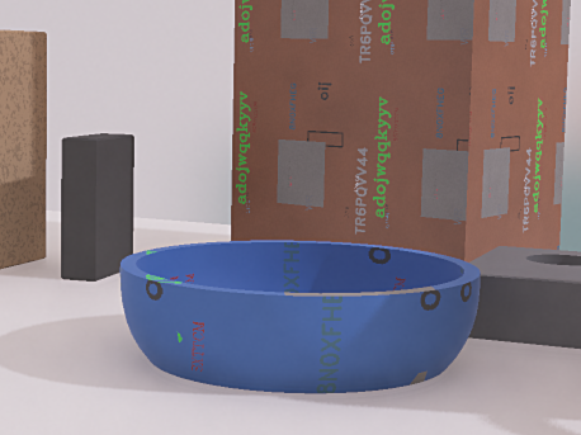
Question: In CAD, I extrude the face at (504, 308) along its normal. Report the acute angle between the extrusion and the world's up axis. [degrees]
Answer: 90 deg.

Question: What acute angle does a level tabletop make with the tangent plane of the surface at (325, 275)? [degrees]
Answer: 82 deg.

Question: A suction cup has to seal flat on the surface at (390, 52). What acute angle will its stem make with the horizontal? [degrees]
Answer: 0 deg.

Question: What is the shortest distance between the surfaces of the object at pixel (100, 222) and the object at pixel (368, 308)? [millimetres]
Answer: 96 mm.

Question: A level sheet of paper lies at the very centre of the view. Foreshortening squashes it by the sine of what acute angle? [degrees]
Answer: 7 deg.

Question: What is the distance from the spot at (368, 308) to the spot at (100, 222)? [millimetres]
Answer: 207 mm.

